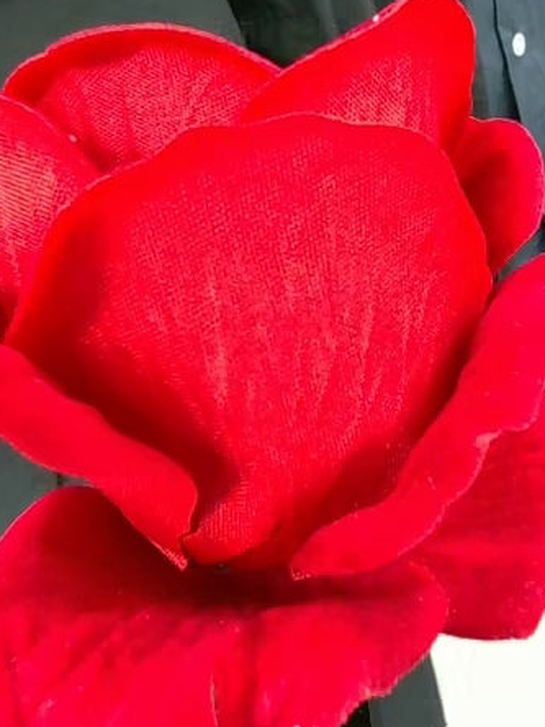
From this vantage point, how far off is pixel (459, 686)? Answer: roughly 40.3cm
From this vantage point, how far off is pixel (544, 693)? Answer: roughly 38.6cm
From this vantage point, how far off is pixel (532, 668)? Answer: roughly 39.8cm
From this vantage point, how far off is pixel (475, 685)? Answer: roughly 40.1cm
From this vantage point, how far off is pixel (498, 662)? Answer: roughly 40.7cm
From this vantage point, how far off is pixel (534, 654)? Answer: roughly 40.4cm
